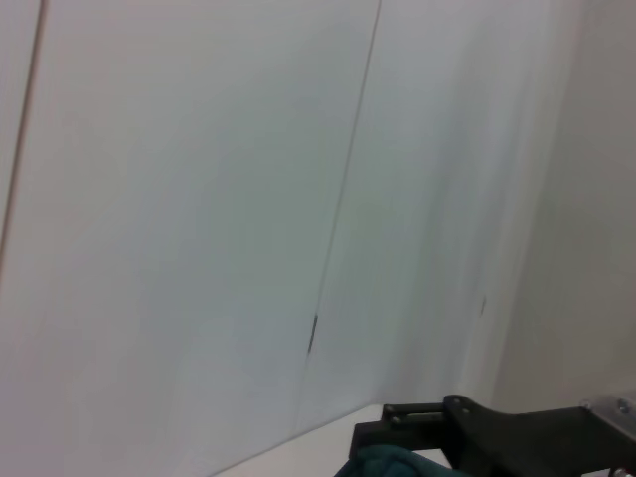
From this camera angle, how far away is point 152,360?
46.3cm

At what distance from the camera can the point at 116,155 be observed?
1.283ft

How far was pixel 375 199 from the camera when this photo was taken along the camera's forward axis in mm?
744

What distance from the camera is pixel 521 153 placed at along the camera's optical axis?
1.33 m

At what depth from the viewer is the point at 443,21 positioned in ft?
2.64

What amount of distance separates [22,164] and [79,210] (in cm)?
4.8

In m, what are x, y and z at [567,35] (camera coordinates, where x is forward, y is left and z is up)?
(1.466, -0.614, 0.495)

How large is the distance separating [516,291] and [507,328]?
0.10m

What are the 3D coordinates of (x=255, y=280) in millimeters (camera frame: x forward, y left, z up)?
(560, 52, -36)

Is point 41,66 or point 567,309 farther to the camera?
point 567,309

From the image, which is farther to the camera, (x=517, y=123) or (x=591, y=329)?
(x=591, y=329)

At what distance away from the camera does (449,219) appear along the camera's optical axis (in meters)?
1.01

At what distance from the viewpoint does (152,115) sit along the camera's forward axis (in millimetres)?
408

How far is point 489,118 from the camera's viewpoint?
1075 mm

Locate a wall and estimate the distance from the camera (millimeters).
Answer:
(199, 199), 467 millimeters

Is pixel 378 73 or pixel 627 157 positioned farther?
pixel 627 157

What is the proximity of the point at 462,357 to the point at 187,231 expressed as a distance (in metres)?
0.97

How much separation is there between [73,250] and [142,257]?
0.06 meters
